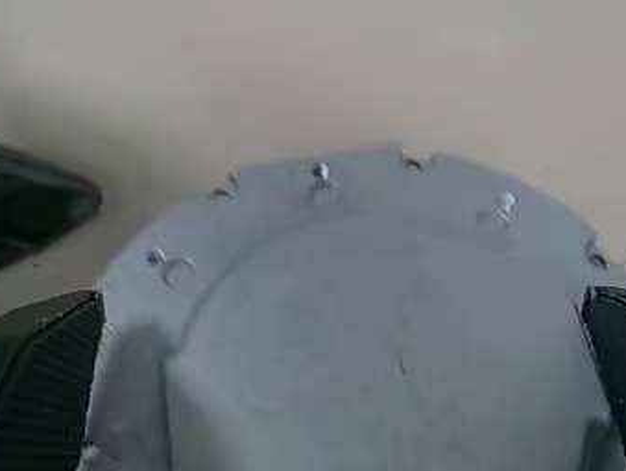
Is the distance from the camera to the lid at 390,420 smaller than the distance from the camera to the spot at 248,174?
Yes.
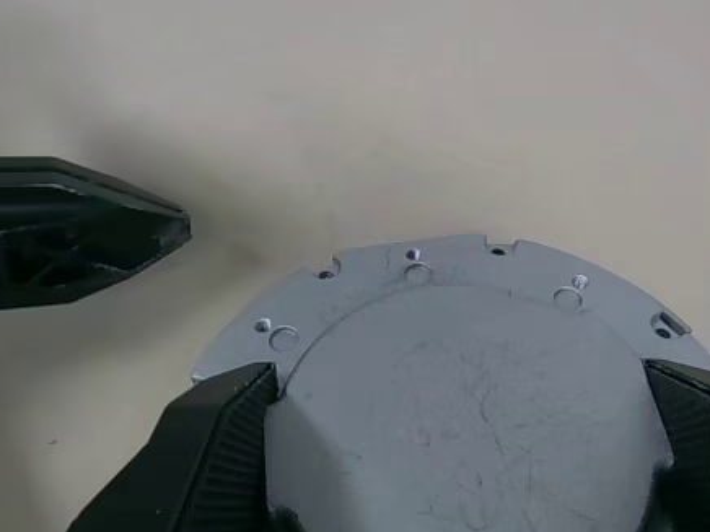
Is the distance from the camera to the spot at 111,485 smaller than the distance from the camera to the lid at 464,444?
Yes.
